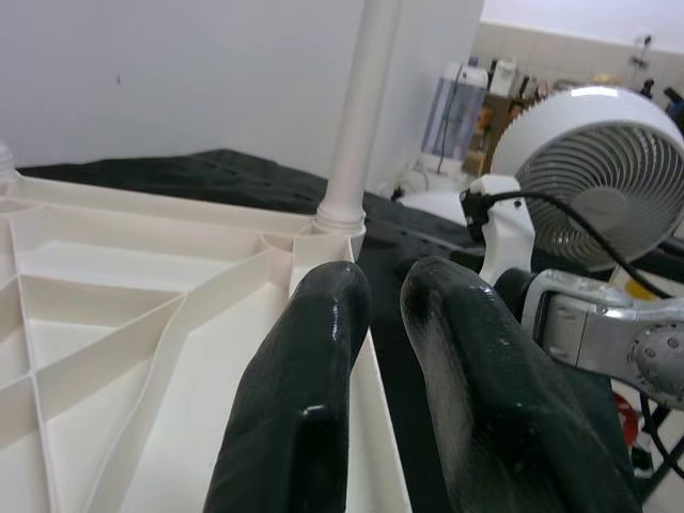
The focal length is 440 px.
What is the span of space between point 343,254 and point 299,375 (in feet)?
1.15

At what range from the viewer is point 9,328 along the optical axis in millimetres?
240

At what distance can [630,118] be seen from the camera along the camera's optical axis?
50.5 cm

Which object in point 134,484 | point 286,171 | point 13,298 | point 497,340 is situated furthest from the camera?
point 286,171

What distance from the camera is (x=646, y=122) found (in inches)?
19.83

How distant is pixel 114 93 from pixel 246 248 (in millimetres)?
321

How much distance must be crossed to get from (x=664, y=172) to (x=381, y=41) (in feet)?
1.31

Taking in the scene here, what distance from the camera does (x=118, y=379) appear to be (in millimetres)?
242

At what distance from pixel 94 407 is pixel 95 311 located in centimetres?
8.1

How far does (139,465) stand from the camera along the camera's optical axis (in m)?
0.19

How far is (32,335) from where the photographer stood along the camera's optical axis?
0.25 m

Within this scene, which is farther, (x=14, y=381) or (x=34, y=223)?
(x=34, y=223)

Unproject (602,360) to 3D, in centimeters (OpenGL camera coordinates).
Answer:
(16.4, -6.7, -27.3)

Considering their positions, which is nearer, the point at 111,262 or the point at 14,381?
the point at 14,381

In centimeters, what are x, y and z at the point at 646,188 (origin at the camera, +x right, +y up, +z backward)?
(38.4, 8.6, -54.6)

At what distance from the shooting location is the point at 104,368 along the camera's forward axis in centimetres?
24.2

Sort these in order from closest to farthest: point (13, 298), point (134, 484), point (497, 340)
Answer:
point (497, 340) < point (134, 484) < point (13, 298)

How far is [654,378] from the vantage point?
25.6 cm

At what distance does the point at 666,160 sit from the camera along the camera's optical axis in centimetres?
52.2

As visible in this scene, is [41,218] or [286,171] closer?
[41,218]

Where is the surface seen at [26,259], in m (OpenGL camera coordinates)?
(-0.219, -0.002, -0.294)

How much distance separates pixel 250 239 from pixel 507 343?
33.7 centimetres

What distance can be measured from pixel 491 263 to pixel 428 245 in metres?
0.22
